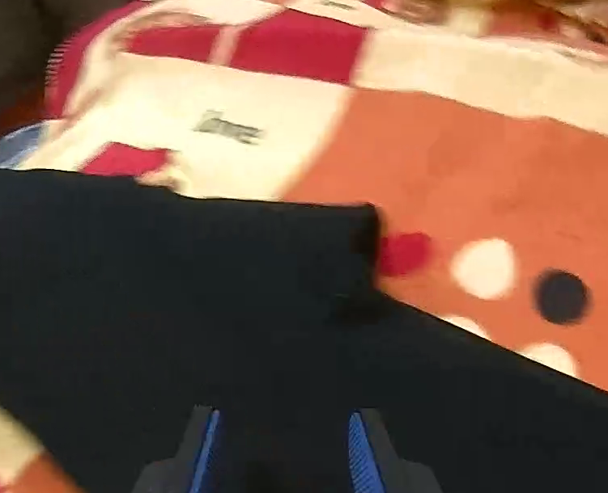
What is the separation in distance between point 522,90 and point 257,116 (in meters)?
0.184

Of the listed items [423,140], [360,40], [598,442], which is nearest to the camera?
[598,442]

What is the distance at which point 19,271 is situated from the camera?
0.750 feet

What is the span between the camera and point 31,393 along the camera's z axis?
7.37 inches

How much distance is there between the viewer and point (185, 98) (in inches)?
15.52

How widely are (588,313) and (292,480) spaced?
0.149 metres

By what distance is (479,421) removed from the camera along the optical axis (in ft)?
0.509

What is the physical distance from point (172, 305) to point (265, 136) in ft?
0.558

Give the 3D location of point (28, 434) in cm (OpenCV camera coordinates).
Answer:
(-12.4, 8.2, 18.7)

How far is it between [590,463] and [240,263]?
158 millimetres

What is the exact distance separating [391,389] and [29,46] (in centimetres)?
277.2

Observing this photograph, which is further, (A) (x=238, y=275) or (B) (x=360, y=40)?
(B) (x=360, y=40)

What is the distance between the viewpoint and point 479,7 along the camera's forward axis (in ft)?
2.230

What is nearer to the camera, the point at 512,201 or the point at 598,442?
the point at 598,442

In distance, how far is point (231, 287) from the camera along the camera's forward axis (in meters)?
0.204

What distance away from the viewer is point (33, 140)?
3.882ft

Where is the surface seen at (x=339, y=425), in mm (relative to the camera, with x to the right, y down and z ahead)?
(12, 60, 161)

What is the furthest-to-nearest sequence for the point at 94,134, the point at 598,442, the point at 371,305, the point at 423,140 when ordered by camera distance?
1. the point at 94,134
2. the point at 423,140
3. the point at 371,305
4. the point at 598,442

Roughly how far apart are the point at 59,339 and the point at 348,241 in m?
0.134

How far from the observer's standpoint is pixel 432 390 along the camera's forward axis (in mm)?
165

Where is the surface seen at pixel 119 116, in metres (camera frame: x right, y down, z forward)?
(-0.161, -0.118, 0.410)

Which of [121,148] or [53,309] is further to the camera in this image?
[121,148]

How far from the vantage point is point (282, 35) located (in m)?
0.372
